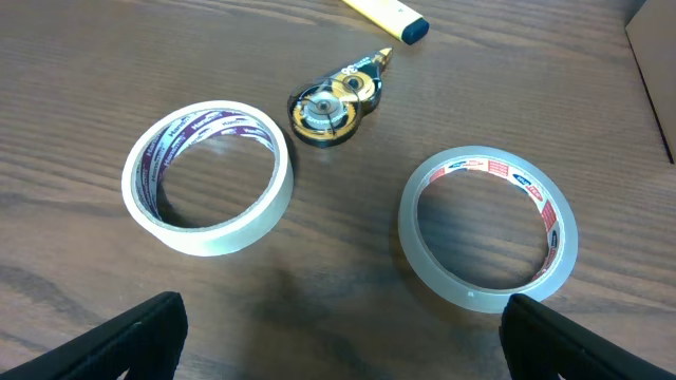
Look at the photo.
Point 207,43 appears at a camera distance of twenty-seven centimetres.
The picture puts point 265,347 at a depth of sixteen centimetres.
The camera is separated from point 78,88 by twenty-five centimetres.
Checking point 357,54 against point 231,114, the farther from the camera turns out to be point 357,54.
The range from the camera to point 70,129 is twenty-three centimetres.
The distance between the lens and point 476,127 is twenty-three centimetres.
